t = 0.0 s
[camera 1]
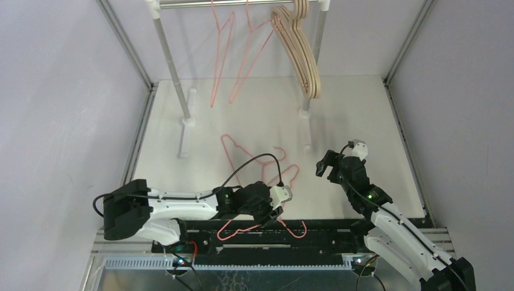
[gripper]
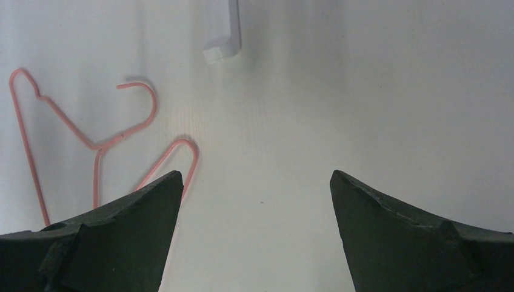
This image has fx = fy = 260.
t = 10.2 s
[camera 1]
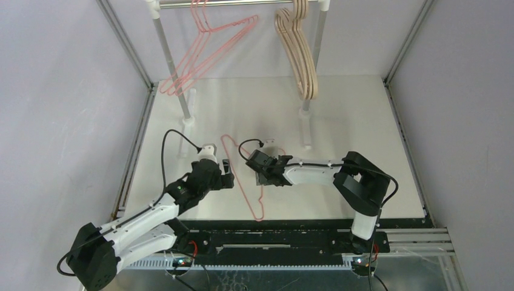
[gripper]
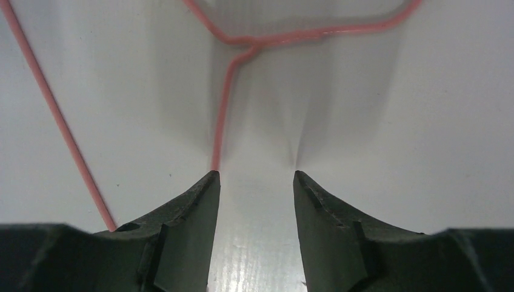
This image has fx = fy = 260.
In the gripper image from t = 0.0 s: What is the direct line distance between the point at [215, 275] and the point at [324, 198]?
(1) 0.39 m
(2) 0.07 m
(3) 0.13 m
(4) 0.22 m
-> (3) 0.13 m
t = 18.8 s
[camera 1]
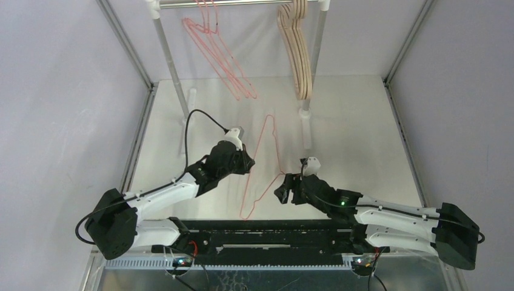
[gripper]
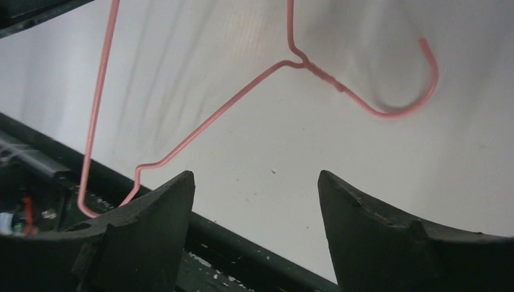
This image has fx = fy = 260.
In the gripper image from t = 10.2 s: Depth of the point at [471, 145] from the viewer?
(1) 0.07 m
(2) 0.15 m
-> (2) 0.15 m
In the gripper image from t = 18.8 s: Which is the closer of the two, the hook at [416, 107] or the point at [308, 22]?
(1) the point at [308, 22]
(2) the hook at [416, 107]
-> (2) the hook at [416, 107]
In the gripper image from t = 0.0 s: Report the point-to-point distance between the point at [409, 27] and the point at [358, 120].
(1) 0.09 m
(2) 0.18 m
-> (1) 0.09 m
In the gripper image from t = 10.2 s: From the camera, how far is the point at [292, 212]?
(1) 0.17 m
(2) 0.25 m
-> (1) 0.17 m
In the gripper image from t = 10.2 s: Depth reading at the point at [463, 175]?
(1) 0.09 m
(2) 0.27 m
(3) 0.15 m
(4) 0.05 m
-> (3) 0.15 m
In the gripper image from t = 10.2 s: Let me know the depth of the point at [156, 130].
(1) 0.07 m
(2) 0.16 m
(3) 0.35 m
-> (2) 0.16 m
